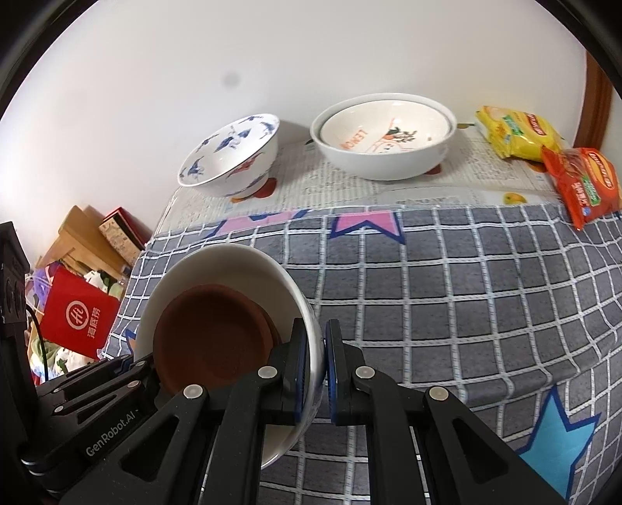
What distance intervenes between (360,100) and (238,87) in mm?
209

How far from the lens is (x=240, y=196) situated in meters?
0.36

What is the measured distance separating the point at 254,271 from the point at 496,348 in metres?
0.21

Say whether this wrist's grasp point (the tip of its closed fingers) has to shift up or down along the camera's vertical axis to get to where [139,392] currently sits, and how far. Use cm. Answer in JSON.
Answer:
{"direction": "down", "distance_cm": 2.3}

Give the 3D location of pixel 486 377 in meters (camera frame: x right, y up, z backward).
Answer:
(0.139, -0.092, -0.142)

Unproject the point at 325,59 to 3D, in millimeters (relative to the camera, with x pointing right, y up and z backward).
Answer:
(15, 321, -271)

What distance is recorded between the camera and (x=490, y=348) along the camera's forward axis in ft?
0.52

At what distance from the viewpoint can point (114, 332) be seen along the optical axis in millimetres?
273

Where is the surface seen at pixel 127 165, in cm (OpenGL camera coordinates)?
(-47.5, 25.1, -42.6)

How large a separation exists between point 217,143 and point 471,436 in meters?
0.48

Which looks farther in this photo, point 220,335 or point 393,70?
point 393,70

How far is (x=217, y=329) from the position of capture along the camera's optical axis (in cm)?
13.0

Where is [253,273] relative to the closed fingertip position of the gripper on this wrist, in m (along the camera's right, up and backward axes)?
(-0.036, 0.031, -0.002)

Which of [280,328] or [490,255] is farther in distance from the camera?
[490,255]

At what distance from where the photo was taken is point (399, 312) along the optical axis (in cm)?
20.3

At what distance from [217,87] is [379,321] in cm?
43.9

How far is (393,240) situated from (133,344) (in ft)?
1.17

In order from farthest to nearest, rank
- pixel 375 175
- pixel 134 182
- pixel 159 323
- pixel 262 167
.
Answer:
pixel 134 182 → pixel 262 167 → pixel 375 175 → pixel 159 323

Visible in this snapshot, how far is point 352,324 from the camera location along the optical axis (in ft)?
0.69

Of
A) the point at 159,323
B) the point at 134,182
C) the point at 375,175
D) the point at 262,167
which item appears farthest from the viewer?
the point at 134,182

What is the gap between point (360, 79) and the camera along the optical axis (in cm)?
29.8

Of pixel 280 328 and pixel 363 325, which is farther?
pixel 363 325

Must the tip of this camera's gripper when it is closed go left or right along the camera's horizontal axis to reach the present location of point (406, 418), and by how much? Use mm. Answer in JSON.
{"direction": "right", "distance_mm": 25}

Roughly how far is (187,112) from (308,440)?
0.53 metres

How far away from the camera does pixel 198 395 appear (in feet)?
0.21

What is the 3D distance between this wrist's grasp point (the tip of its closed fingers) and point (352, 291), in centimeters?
10.3

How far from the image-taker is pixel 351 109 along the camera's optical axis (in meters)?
0.32
